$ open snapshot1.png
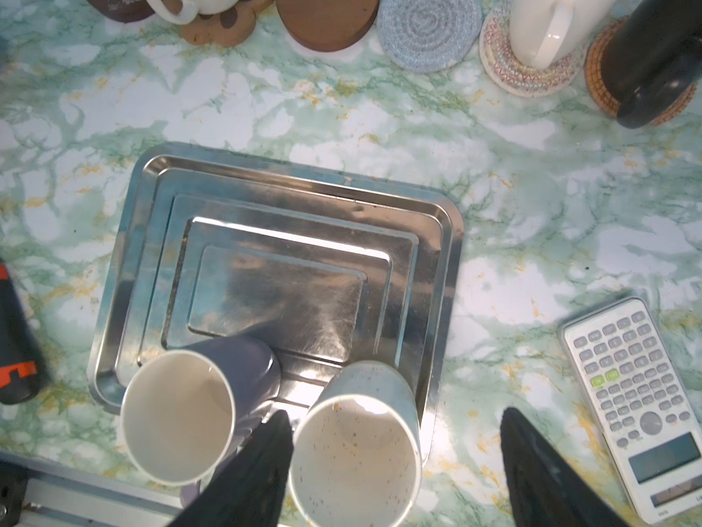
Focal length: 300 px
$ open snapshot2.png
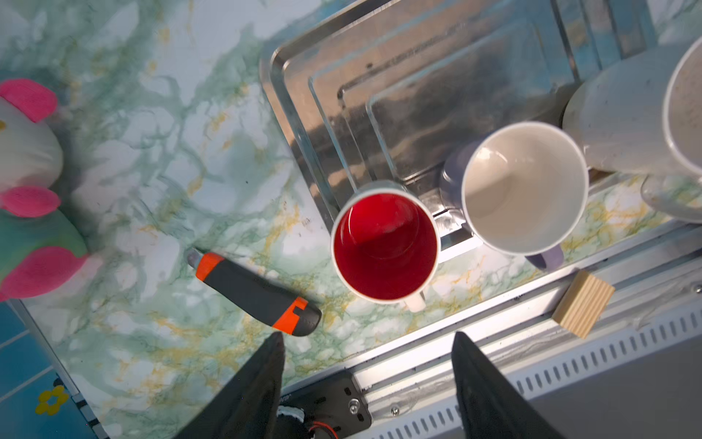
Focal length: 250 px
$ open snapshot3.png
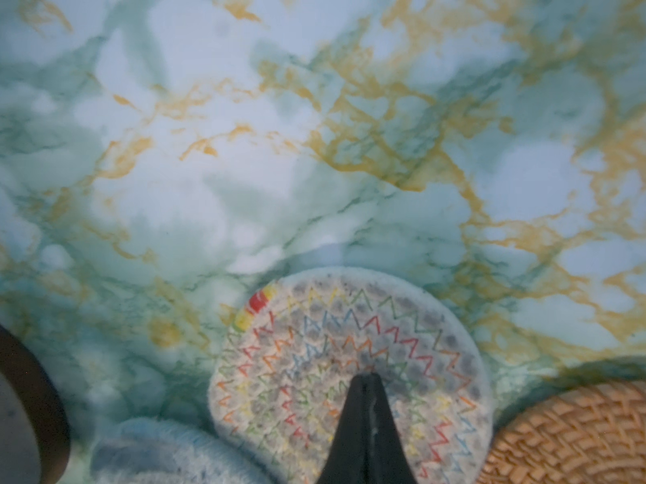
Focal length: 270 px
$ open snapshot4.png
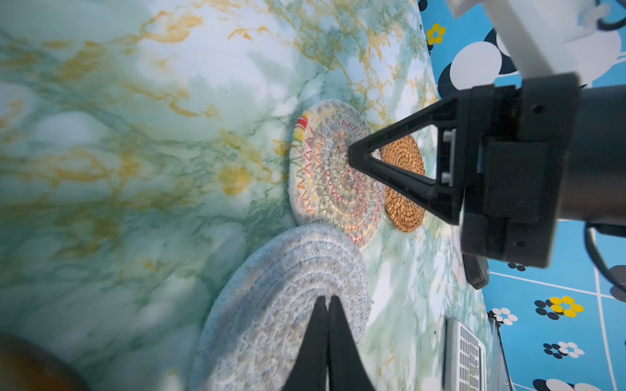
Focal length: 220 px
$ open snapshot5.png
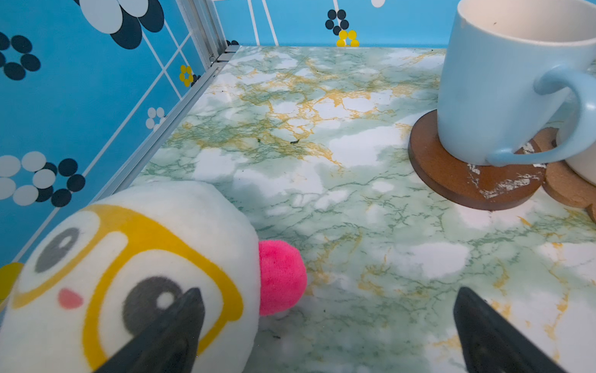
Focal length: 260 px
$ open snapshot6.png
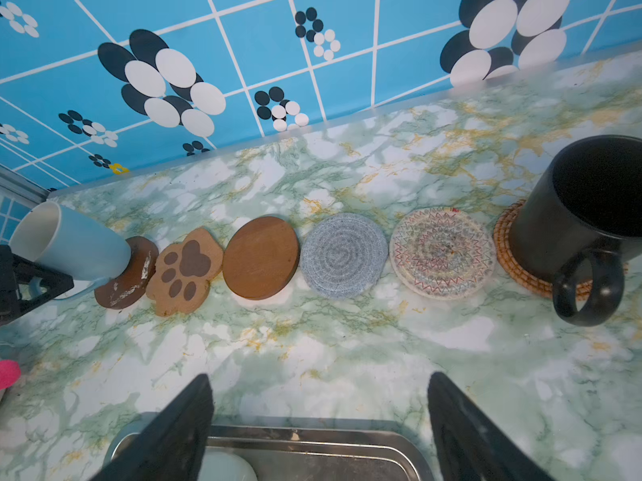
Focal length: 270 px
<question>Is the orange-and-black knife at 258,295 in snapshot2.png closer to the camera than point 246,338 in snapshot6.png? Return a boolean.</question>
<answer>True</answer>
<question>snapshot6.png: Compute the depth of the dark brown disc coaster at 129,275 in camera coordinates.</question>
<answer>40.8 centimeters.</answer>
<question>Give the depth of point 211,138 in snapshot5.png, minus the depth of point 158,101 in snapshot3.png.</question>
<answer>19.8 centimeters.</answer>
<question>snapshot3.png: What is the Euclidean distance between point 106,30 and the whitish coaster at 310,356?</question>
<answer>12.4 centimeters.</answer>
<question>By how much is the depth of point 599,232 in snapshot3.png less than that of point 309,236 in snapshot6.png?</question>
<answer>28.2 centimeters.</answer>
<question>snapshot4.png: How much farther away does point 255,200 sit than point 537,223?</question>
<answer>3.3 centimeters.</answer>
